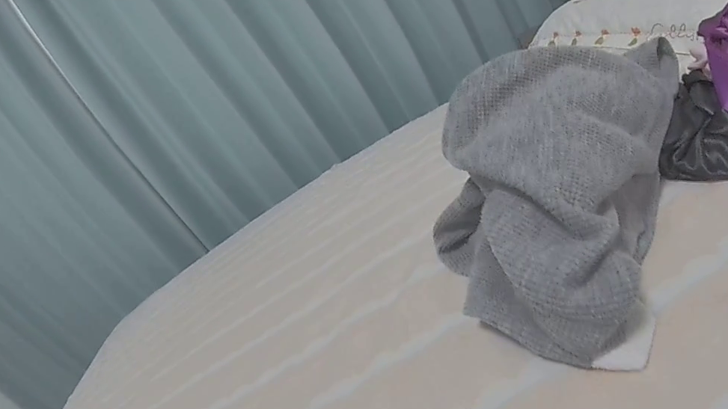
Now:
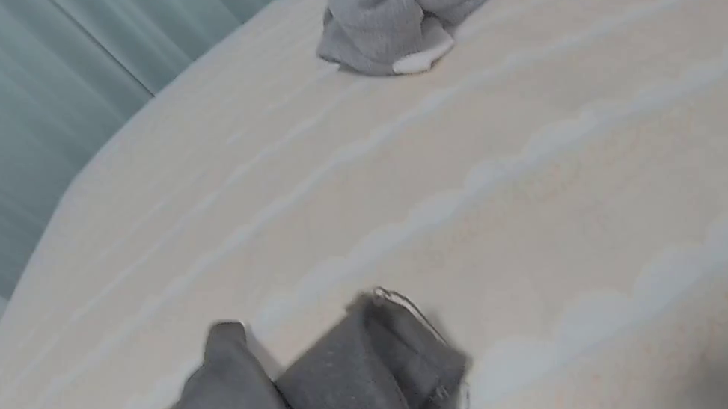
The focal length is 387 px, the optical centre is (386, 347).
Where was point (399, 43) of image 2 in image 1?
[610, 335]
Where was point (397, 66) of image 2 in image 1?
[599, 362]
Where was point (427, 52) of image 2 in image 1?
[635, 341]
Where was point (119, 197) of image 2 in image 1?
[175, 398]
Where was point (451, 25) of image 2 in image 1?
[638, 285]
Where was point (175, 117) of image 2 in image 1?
[239, 303]
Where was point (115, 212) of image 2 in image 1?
out of view
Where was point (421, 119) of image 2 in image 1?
out of view
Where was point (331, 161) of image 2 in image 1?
out of view
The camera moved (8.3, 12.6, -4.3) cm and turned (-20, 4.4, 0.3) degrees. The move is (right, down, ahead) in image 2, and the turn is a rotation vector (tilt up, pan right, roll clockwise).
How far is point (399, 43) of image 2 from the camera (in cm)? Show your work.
Same point in image 1: (610, 335)
Lens distortion: too large to triangulate
Depth by eye ≈ 20.3 cm
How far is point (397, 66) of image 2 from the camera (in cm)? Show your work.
Same point in image 1: (599, 362)
Lens distortion: too large to triangulate
Depth by eye ≈ 21.7 cm
